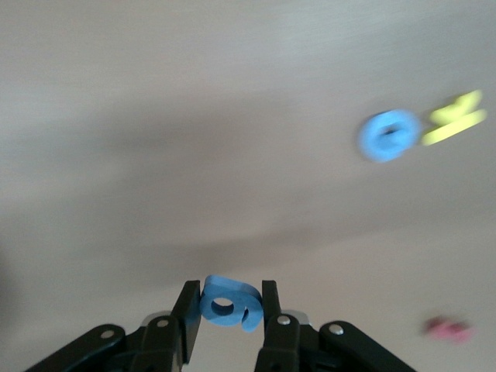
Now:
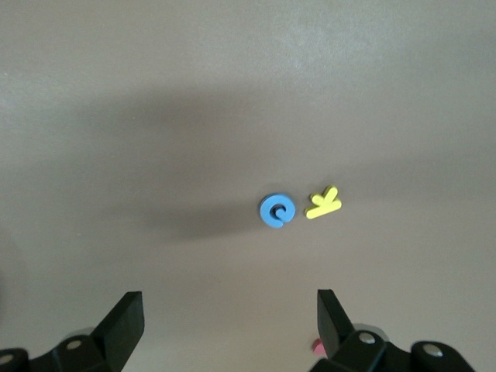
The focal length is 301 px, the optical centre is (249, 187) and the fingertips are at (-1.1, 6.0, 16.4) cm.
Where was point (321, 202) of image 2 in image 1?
[456, 114]
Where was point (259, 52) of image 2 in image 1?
out of view
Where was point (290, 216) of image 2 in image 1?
[406, 142]
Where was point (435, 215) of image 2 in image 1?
out of view
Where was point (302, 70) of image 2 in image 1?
out of view
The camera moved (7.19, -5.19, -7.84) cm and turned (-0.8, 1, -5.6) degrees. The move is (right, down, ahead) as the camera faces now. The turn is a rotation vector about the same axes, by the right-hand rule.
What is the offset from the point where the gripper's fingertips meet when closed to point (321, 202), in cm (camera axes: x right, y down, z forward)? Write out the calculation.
In image 1: (456, 114)
Lens distortion: small
Corrected for the turn = (456, 114) rotated by (0.8, -1, 5.6) degrees = (455, 131)
Disparity in x = 455 - 321 = 134 px
Pixels from centre = 455 - 249 = 206 px
Depth = (focal length · move right - pixels from centre · move ahead) / disparity = (301 · 7.19 - 206 · (-7.84)) / 134 = (2164.19 - (-1615.04)) / 134 = 3779.23 / 134 = 28.2 cm
Right of the camera = (x - centre x) · depth / focal length = (321 - 249) · 28.2 / 301 = 6.7 cm
Down from the camera = (y - centre y) · depth / focal length = (202 - 187) · 28.2 / 301 = 1.4 cm
From the fingertips = (right, down, depth) - fingertips = (6.7, 1.4, 28.2) - (-1.1, 6.0, 16.4) = (7.8, -4.6, 11.8) cm
Between the fingers? no
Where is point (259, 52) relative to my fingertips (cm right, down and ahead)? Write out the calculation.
In image 1: out of view, so can't triangulate
Depth ≈ 23.7 cm
Right of the camera = (x - centre x) · depth / focal length = (259 - 249) · 23.7 / 301 = 0.8 cm
Down from the camera = (y - centre y) · depth / focal length = (52 - 187) · 23.7 / 301 = -10.6 cm
From the fingertips = (right, down, depth) - fingertips = (0.8, -10.6, 23.7) - (-1.1, 6.0, 16.4) = (1.9, -16.6, 7.3) cm
Between the fingers? no
